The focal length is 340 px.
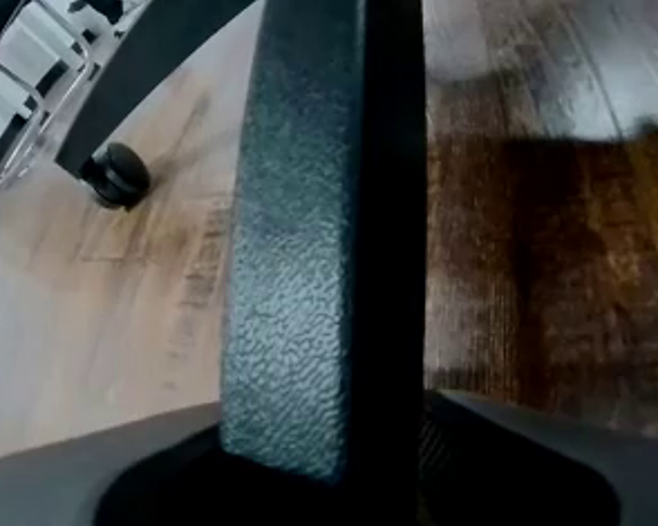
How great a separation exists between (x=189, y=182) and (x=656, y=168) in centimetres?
33.5

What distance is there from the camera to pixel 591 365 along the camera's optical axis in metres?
0.112

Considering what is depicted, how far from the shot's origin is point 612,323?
0.114 metres

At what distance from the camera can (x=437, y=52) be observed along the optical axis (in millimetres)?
214

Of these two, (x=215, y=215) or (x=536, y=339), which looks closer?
(x=536, y=339)

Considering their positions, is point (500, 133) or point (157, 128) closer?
point (500, 133)

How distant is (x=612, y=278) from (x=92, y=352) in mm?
360

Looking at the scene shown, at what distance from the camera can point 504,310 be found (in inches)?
5.42

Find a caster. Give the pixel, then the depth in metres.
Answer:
(115, 177), 0.297 metres

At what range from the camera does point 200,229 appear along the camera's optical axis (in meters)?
0.252

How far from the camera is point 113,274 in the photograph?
28.6 centimetres

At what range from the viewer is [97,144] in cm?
22.1

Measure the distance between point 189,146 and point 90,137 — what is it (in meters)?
0.109

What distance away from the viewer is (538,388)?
11.9 centimetres

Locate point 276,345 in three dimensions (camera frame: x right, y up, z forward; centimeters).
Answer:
(-1.0, -1.6, 6.3)

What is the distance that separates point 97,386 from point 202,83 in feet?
1.127

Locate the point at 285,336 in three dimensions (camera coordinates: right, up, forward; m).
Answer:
(-0.008, -0.014, 0.063)
